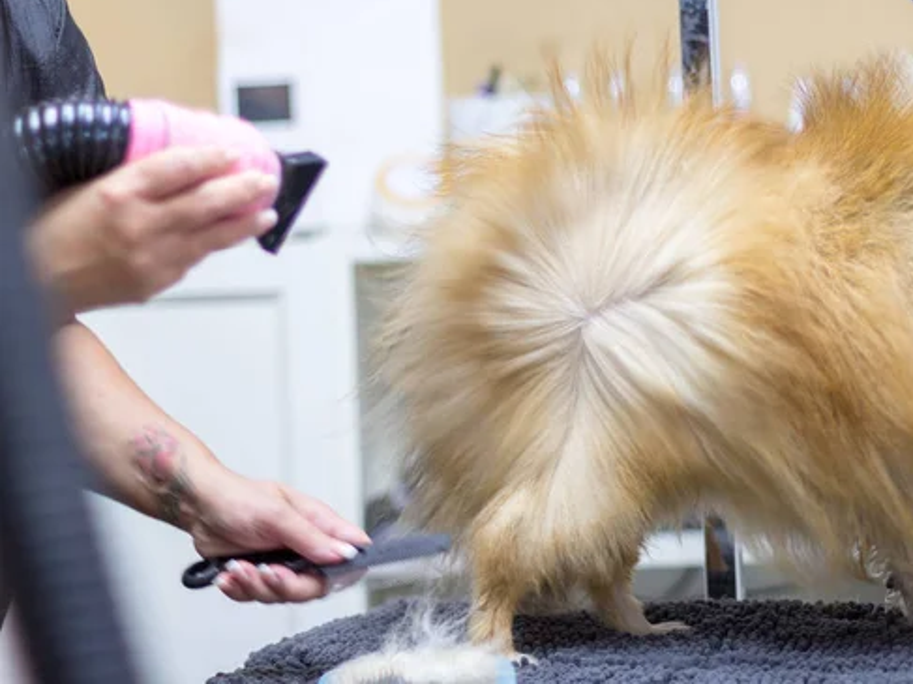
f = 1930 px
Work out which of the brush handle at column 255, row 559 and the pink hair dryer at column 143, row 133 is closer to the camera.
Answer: the pink hair dryer
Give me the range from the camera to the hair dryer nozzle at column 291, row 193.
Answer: 112.7 cm
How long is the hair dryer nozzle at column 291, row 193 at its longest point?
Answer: 6.3 cm
